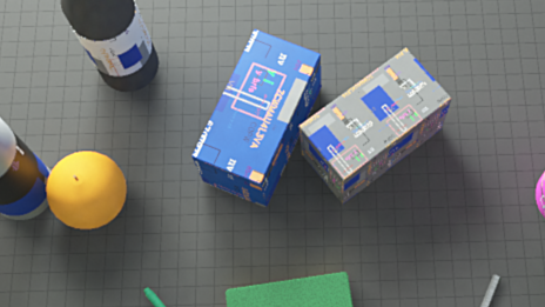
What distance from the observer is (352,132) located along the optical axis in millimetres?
795

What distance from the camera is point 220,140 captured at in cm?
80.2

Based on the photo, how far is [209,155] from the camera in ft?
2.618

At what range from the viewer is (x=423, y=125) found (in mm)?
812

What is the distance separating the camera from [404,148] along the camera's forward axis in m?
0.838

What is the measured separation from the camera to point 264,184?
31.73 inches

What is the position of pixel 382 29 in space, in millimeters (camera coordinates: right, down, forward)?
(112, -126, 912)

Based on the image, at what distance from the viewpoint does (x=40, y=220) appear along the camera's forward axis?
0.870m

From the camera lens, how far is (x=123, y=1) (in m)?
0.777

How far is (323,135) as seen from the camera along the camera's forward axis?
796 millimetres
